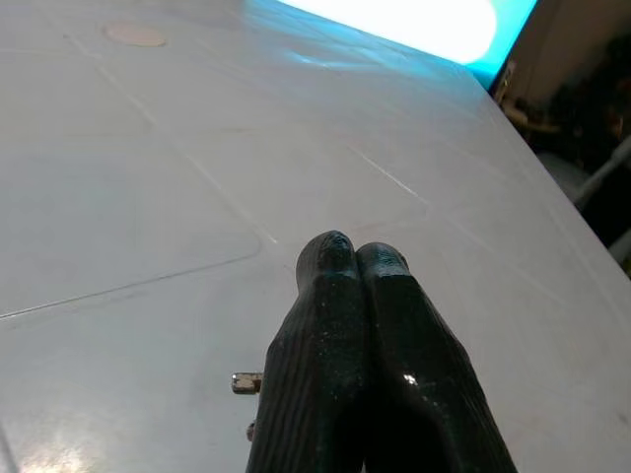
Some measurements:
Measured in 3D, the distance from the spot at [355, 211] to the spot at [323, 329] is 7 inches.
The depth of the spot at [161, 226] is 7 inches.
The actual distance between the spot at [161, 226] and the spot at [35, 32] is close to 9 inches.
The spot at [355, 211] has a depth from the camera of 9 inches.
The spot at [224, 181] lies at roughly 8 inches from the camera.
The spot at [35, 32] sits 11 inches from the camera.
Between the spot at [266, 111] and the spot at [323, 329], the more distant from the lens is the spot at [266, 111].
